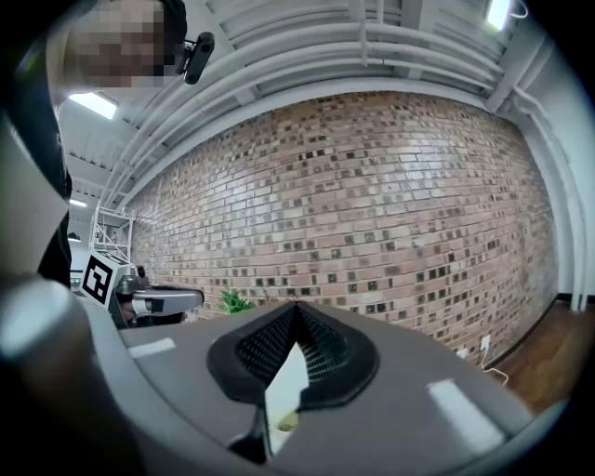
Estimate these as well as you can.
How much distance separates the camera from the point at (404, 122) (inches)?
The point at (404, 122) lies at roughly 25.8in from the camera.
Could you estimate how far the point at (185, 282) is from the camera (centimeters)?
The distance between the lens and the point at (185, 282) is 91.3cm.
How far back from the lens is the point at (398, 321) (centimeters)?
The distance between the lens and the point at (398, 321) is 55.0cm.
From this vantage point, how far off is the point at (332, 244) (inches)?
The distance between the lens and the point at (332, 244) is 27.1in.
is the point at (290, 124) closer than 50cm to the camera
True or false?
False.
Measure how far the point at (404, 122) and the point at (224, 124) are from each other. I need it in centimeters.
The vector from the point at (404, 122) to the point at (224, 124) has a length of 152.1cm.
